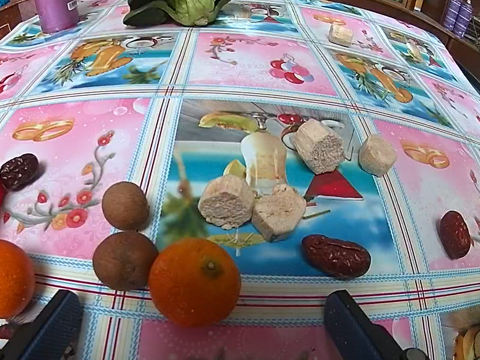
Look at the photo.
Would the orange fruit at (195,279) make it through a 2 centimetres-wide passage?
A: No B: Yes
A
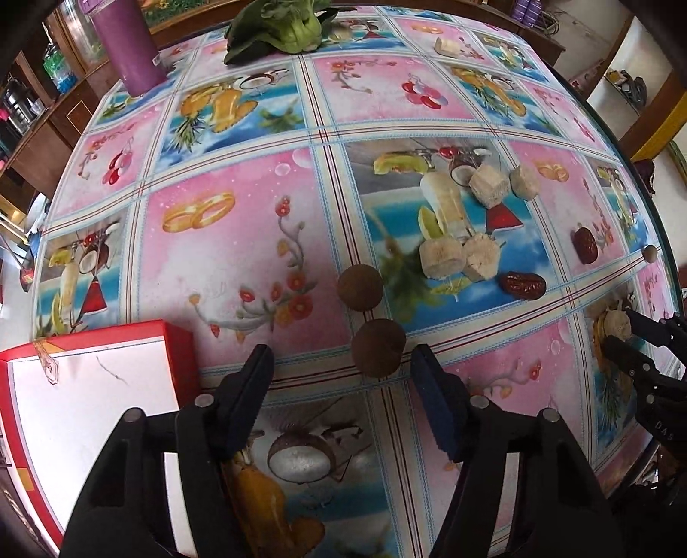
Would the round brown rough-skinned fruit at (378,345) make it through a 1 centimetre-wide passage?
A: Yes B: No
B
